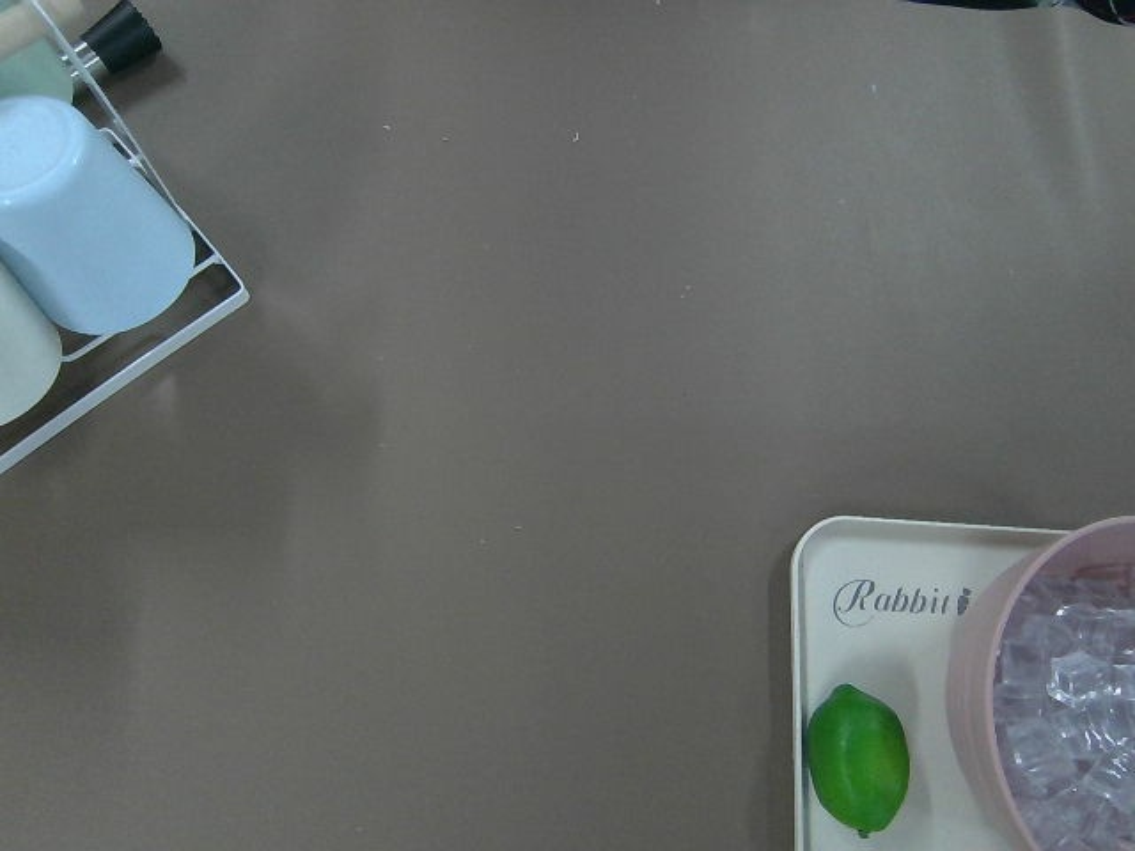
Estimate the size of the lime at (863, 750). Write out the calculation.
Actual span ≈ 6.2 cm
Opposite edges: (824, 807), (893, 709)
Apparent span = √((893 - 824)² + (807 - 709)²) = 120 px
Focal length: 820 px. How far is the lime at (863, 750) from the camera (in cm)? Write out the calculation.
Depth = focal length × actual span / apparent span = 820 × 6.2 / 120 = 42.4 cm
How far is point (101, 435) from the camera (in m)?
0.447
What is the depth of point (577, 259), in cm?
51.1
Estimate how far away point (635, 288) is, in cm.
51.3
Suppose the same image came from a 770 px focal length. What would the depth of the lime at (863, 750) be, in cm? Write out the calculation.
Depth = focal length × actual span / apparent span = 770 × 6.2 / 120 = 39.8 cm
